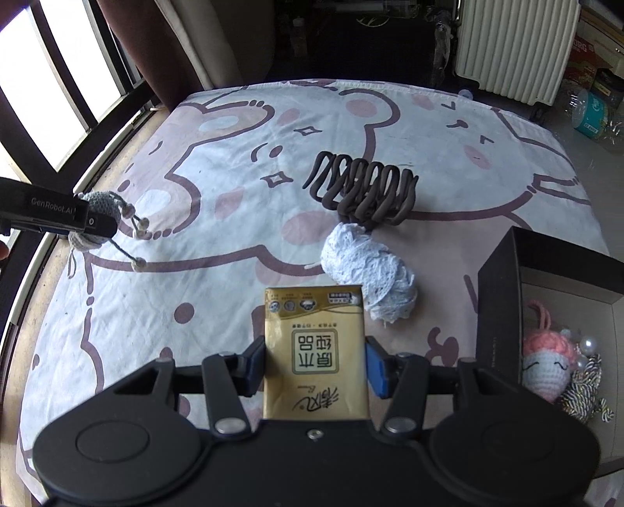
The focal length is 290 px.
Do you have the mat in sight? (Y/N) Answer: Y.
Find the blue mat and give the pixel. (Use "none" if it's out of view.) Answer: none
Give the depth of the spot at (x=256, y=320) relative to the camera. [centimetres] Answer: 22.9 cm.
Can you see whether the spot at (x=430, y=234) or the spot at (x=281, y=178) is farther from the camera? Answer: The spot at (x=281, y=178).
